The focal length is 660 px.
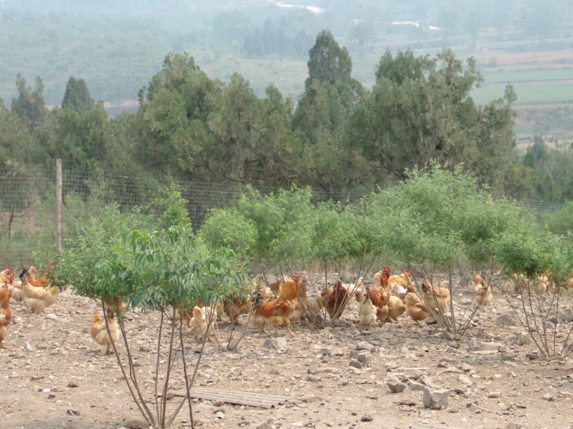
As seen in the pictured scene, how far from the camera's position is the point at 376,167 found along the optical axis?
65.9ft

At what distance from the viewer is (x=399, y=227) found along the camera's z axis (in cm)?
1047

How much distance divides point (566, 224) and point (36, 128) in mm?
20847

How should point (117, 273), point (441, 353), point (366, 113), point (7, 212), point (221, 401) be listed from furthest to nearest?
point (366, 113)
point (7, 212)
point (441, 353)
point (221, 401)
point (117, 273)

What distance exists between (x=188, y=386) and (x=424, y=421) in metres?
2.86

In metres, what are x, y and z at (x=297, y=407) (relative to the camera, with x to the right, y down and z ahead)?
(0.13, 2.30, 7.77)

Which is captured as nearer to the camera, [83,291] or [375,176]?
[83,291]

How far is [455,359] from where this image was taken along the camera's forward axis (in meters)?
9.98

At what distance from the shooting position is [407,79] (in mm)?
20254

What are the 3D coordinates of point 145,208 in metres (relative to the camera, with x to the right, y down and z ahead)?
(-3.41, -0.15, 15.96)

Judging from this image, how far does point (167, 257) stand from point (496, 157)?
634 inches

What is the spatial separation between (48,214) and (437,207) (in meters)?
9.27

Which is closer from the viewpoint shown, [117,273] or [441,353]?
[117,273]

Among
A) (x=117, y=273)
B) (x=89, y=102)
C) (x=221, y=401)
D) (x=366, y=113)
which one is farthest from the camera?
(x=89, y=102)

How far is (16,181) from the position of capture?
635 inches

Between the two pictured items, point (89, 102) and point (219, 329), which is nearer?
point (219, 329)

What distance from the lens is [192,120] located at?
21.0m

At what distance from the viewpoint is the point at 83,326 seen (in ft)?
40.9

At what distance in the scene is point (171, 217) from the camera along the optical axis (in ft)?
48.7

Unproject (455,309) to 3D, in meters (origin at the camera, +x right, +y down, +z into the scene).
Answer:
(3.74, 2.11, 14.55)

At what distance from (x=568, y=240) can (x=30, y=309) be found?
10.1m

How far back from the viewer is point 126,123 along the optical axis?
22728 millimetres

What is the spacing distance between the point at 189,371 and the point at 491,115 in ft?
46.8
